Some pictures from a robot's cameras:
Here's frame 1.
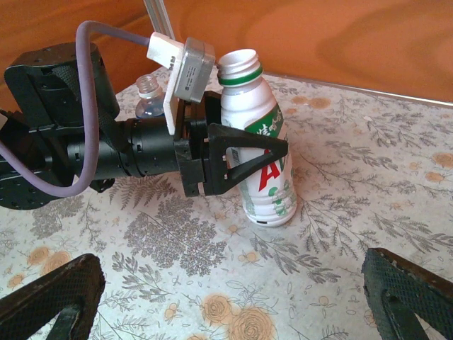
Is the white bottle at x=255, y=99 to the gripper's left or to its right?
right

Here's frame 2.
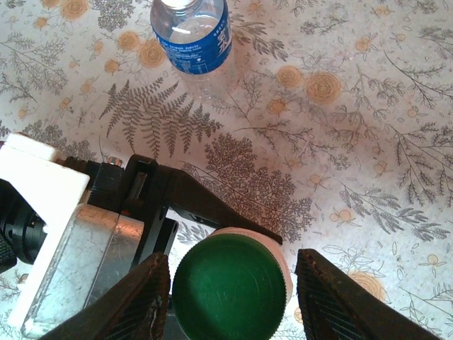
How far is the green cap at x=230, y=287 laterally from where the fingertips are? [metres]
left by 0.001

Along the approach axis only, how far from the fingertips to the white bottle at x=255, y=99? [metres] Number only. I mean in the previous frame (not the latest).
0.166

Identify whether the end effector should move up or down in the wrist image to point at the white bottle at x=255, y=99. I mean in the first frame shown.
up

